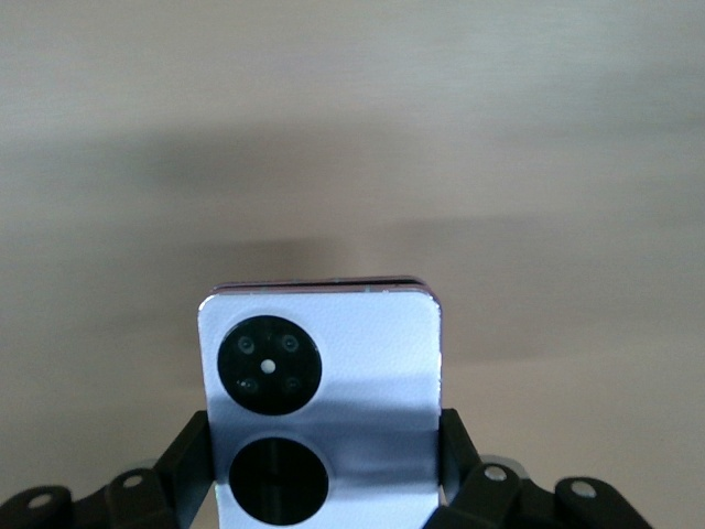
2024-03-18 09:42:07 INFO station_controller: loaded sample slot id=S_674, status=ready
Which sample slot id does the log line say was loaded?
S_674
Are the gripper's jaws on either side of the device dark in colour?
Yes, the gripper's jaws are black.
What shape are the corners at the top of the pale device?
Rounded
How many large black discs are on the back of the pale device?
Two
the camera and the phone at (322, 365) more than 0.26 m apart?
no
